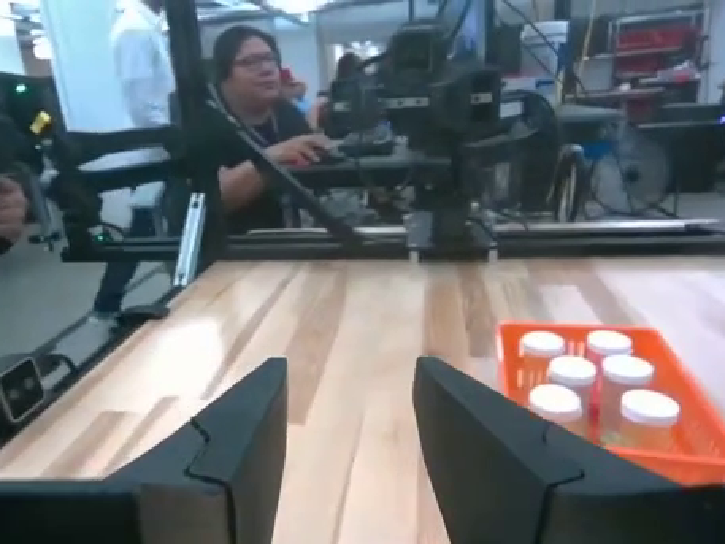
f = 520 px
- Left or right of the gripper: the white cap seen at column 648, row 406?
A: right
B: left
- A
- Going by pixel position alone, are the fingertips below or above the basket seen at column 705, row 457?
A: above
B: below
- A
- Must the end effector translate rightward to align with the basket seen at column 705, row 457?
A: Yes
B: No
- A
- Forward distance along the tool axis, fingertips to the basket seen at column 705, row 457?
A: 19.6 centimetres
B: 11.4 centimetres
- B
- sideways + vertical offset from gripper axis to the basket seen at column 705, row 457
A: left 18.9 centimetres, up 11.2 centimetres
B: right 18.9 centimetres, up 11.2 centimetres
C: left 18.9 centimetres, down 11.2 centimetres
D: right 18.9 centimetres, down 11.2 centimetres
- D
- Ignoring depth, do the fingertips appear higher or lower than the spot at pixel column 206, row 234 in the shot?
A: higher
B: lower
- B
